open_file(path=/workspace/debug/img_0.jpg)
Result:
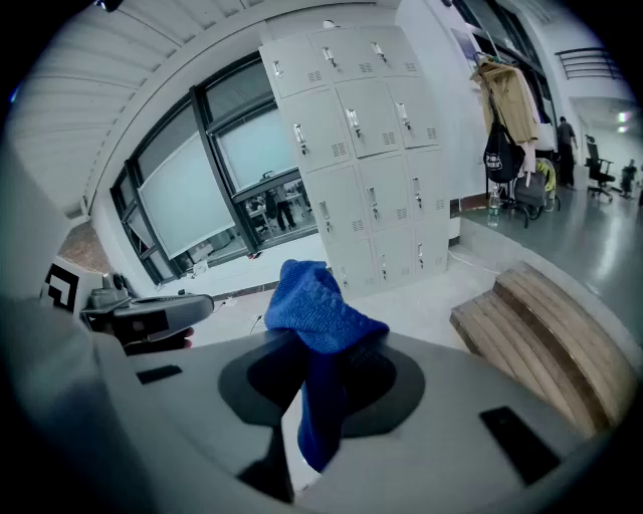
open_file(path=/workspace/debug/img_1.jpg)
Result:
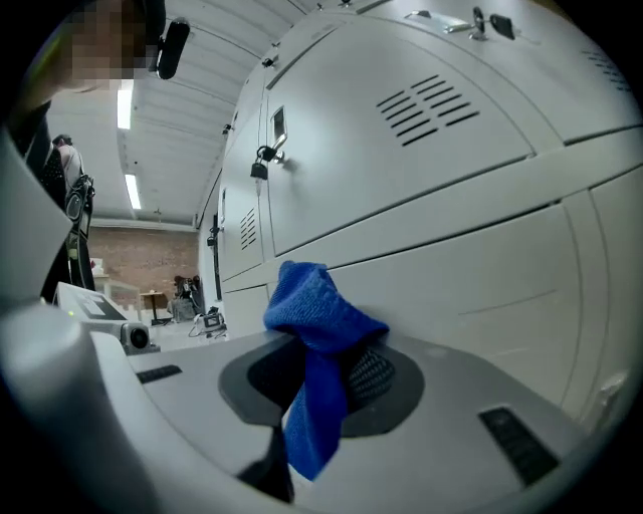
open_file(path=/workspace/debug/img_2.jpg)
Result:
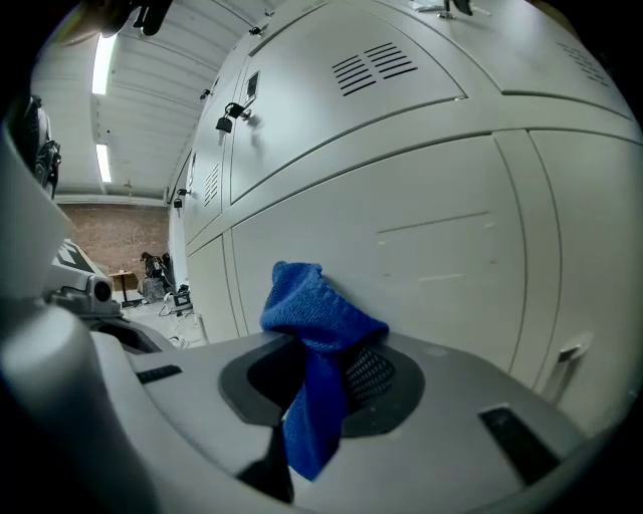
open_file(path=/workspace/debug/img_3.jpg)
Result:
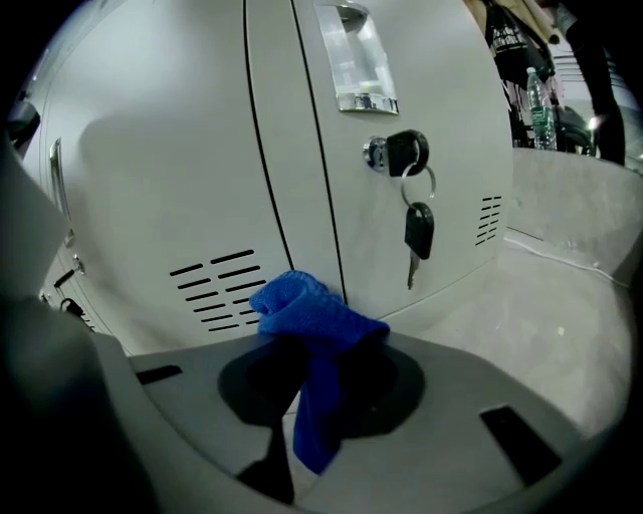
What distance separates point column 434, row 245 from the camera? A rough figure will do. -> 12 centimeters
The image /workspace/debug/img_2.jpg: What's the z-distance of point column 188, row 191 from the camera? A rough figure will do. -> 34 centimeters
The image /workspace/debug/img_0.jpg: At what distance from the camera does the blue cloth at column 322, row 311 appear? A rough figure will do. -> 8 centimeters
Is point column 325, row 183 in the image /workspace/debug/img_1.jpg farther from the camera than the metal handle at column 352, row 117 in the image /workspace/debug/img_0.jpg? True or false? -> false
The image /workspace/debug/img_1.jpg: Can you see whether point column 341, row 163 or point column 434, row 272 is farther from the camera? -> point column 341, row 163
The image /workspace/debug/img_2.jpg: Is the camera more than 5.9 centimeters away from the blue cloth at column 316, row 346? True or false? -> true
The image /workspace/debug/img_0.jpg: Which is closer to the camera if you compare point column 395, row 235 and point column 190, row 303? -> point column 190, row 303
